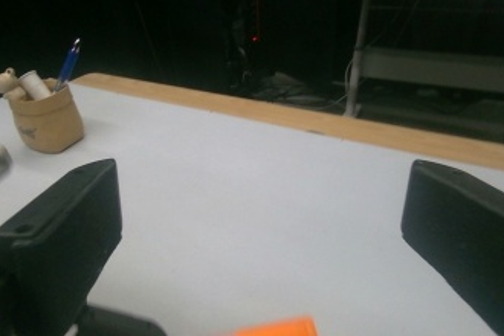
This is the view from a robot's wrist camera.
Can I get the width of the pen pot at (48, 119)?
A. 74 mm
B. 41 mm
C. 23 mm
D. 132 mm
A. 74 mm
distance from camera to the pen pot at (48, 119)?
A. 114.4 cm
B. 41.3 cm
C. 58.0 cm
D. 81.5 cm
B. 41.3 cm
